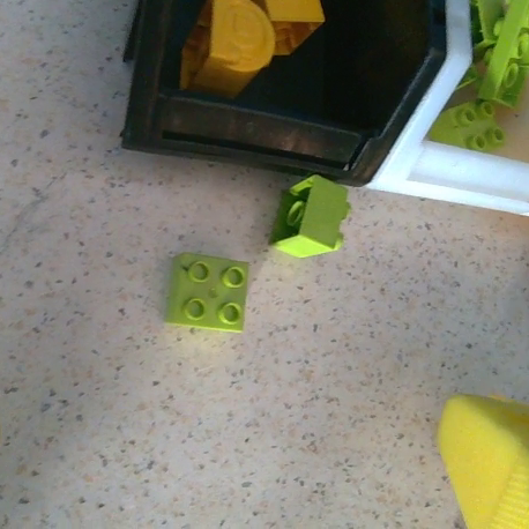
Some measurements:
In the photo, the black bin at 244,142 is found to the right of the gripper.
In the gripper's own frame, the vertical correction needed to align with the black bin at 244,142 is 3 centimeters up.
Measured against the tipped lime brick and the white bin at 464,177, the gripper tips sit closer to the tipped lime brick.
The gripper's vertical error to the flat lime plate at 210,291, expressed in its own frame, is 3 centimeters down.
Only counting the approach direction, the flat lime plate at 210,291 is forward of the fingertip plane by 10 centimeters.
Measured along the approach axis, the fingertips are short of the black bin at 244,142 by 13 centimeters.
